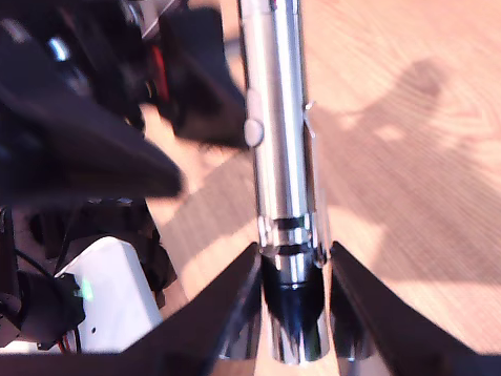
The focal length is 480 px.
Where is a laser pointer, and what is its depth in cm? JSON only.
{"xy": [275, 102], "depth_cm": 11.5}
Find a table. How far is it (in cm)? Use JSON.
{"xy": [468, 60], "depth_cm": 39.6}
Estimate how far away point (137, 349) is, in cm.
7.4
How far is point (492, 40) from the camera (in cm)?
39.3
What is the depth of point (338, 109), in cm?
43.3
